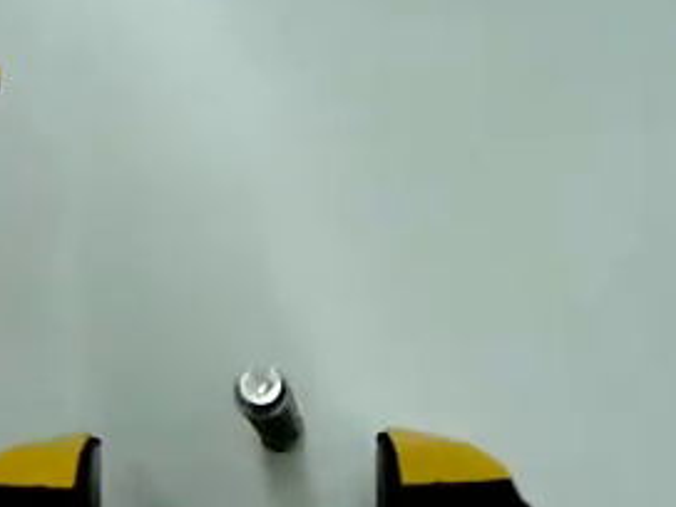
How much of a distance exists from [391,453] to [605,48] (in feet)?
1.02

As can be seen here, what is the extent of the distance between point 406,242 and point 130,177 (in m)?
0.14

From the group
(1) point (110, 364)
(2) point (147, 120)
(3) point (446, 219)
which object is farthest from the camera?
(2) point (147, 120)

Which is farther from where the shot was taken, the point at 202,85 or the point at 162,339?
the point at 202,85

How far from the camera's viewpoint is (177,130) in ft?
0.88

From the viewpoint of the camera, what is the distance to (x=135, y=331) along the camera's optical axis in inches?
8.10

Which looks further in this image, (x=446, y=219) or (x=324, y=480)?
(x=446, y=219)

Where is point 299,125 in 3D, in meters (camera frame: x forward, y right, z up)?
(0.266, -0.019, 0.066)

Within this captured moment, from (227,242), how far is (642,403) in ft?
0.64

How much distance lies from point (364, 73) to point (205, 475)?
0.22 m

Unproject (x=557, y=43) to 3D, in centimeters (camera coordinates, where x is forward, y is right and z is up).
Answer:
(30.1, 14.9, 13.0)

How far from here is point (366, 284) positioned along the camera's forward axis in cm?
21.6

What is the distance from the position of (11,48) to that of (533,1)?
1.318 ft

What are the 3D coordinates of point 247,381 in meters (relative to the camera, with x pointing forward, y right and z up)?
(0.136, -0.023, -0.035)

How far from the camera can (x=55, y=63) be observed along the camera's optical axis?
0.31 metres

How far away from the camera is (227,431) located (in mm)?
184

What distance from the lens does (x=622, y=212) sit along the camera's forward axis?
0.23 meters

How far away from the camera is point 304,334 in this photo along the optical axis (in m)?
0.20

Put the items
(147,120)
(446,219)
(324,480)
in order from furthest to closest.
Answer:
1. (147,120)
2. (446,219)
3. (324,480)

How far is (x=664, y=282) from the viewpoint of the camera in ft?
0.69

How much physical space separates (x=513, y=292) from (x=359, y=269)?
0.07 m

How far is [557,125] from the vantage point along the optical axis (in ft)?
0.86

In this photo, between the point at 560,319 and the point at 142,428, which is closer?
the point at 142,428
